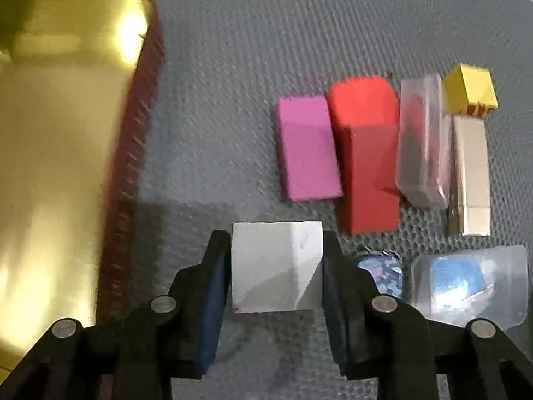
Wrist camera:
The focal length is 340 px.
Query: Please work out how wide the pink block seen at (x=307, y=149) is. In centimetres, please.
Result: 3.1 centimetres.
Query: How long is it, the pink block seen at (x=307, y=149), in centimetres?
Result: 5.8 centimetres.
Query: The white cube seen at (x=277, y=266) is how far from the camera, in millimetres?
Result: 106 millimetres.
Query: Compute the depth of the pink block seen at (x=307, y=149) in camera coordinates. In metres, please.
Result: 0.178 metres.
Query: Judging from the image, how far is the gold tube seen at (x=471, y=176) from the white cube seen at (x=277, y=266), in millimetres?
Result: 141 millimetres.
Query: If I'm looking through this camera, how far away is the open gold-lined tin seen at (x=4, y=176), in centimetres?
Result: 16.2 centimetres.
